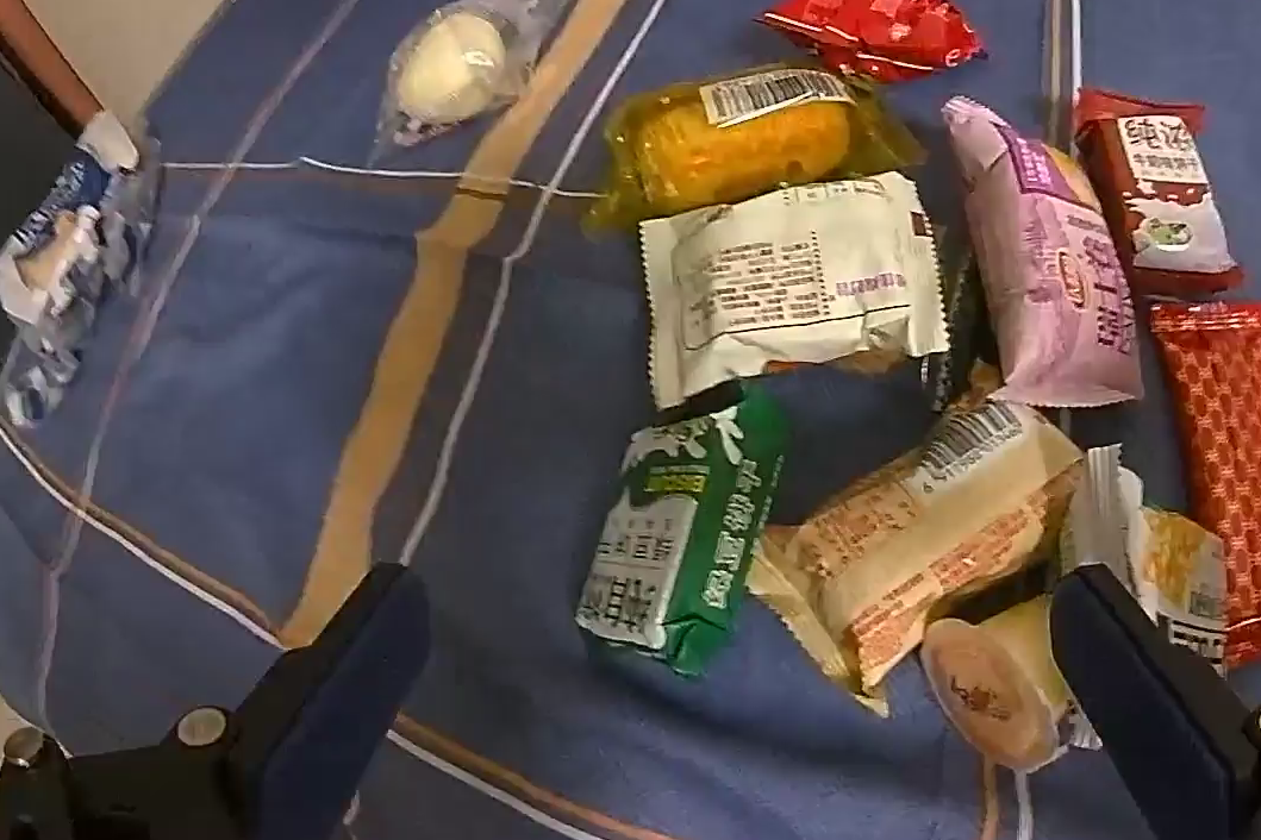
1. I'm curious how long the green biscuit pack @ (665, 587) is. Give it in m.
0.063 meters.
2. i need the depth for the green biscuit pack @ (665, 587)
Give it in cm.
16.5 centimeters.
